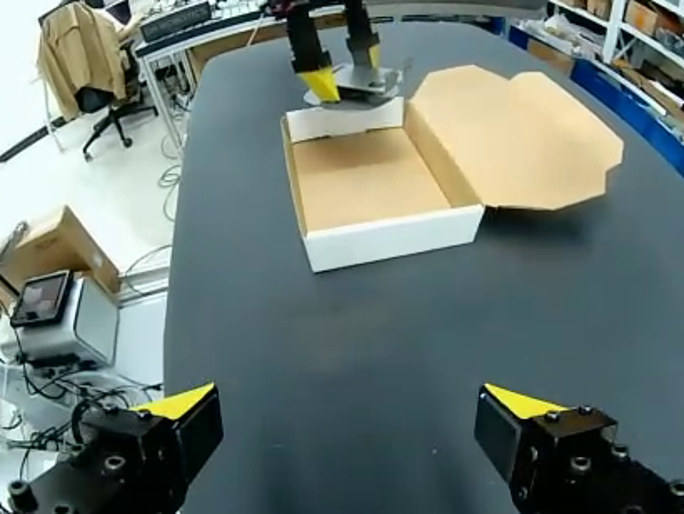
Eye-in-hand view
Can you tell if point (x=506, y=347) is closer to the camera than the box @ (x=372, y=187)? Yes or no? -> Yes
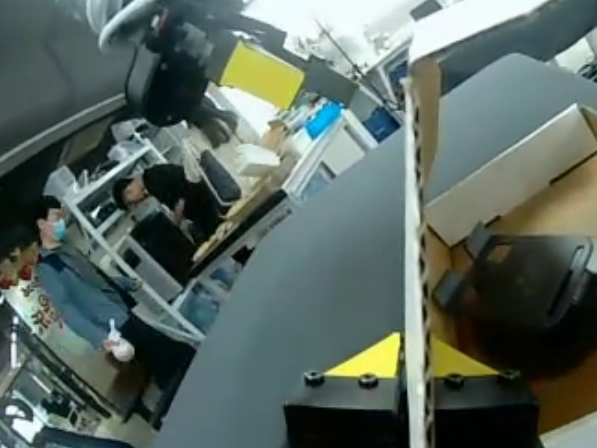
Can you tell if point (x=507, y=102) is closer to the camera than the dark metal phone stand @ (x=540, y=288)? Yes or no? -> No
